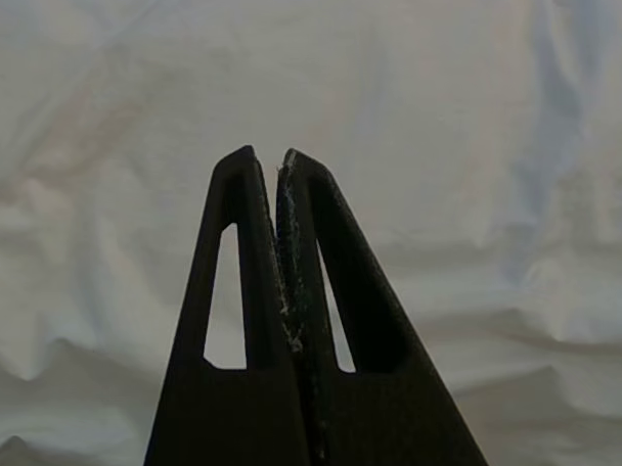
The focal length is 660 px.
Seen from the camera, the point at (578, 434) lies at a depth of 398 mm.
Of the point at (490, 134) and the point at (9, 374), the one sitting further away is the point at (490, 134).
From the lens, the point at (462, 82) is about 425 mm away.
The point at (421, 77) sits 423 mm from the camera.
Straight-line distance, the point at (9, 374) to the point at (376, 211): 231 mm.
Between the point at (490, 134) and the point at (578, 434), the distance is 180 mm.
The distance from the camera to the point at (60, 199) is 397 mm.
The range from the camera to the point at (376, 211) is 397 mm.
